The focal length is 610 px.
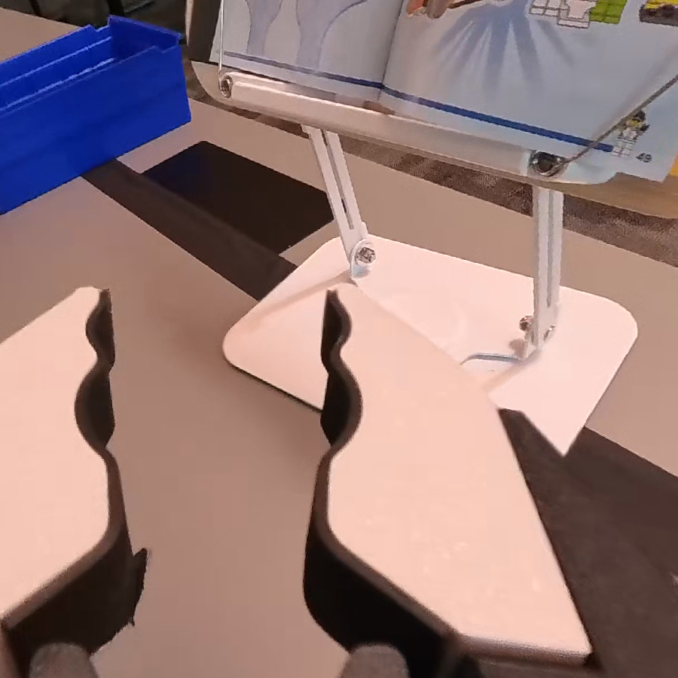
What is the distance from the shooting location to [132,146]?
2.298 ft

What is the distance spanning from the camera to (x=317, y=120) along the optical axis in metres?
0.301

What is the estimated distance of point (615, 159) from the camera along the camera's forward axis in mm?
227

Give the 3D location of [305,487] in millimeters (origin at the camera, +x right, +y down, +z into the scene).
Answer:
(-24, 83, 347)

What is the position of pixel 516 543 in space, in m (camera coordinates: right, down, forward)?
(0.019, 0.024, 0.078)

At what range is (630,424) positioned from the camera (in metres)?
0.362

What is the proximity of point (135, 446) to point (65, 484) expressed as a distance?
0.322 m

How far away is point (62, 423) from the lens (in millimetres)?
82

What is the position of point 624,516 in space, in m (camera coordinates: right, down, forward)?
(0.129, 0.084, 0.324)

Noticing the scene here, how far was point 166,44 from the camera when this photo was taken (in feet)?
2.262

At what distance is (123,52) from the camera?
795 mm

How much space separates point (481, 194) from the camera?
182.4 cm

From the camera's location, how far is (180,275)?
50.6 cm
